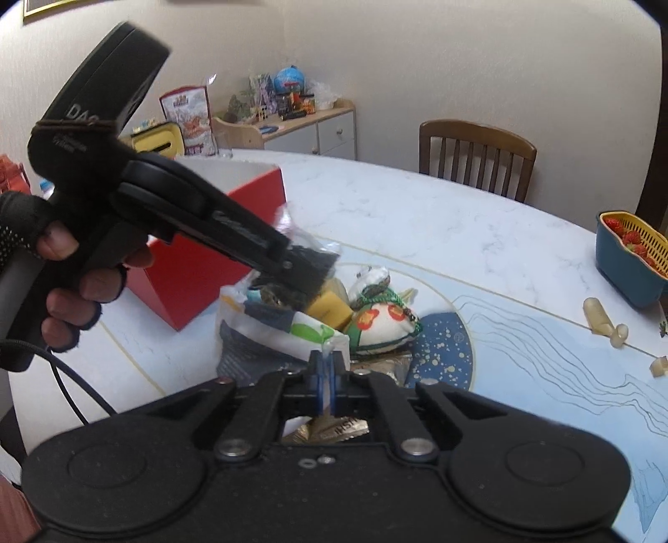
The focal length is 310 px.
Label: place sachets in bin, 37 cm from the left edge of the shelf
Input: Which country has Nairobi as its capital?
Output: Kenya
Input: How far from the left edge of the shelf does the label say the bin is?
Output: 37 cm
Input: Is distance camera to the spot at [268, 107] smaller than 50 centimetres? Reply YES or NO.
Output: NO
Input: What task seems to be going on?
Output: Someone seems to be using hand-held grippers to pick up or sort small packets and pouches piled on a table.
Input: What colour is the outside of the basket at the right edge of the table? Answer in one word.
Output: Blue
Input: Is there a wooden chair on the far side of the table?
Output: Yes, there is.
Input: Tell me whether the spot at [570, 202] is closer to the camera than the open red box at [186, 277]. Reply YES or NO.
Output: NO
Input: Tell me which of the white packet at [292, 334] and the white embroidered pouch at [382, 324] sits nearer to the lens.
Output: the white packet
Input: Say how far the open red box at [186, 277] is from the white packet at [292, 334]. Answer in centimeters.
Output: approx. 21 centimetres
